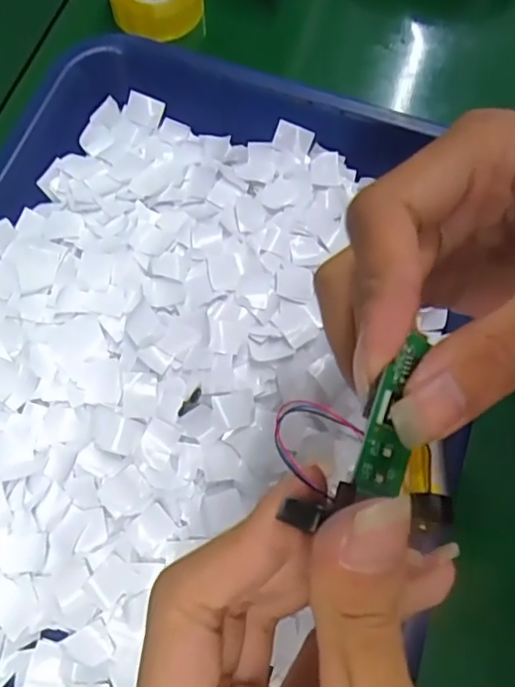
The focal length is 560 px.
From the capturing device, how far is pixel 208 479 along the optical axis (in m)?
0.25

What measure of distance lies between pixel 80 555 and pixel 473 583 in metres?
0.17

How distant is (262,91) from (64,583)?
0.26 meters

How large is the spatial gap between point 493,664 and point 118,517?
0.564ft

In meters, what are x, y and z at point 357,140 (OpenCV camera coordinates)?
(0.053, -0.108, 0.293)

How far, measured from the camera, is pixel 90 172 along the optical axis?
291 millimetres

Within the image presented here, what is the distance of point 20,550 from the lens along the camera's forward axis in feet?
0.80

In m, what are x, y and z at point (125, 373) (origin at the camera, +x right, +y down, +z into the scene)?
(-0.059, 0.013, 0.247)

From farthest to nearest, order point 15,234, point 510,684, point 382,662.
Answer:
1. point 15,234
2. point 510,684
3. point 382,662

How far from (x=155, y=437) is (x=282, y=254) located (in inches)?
4.12

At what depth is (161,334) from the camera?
248 millimetres

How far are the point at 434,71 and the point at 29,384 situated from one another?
292 millimetres

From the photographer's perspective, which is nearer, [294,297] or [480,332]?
[480,332]

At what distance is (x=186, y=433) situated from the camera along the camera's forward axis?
0.25 meters

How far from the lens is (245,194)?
0.29 meters

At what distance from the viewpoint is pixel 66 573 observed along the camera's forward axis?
9.41 inches

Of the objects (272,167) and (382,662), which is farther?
(272,167)

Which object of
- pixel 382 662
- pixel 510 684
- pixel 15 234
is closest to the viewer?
pixel 382 662

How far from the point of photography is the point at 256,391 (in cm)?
25.3

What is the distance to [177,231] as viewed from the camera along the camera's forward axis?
268 mm

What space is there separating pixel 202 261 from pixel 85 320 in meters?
0.06

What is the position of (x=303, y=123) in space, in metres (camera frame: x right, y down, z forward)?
(0.024, -0.117, 0.294)

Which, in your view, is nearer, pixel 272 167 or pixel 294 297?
pixel 294 297
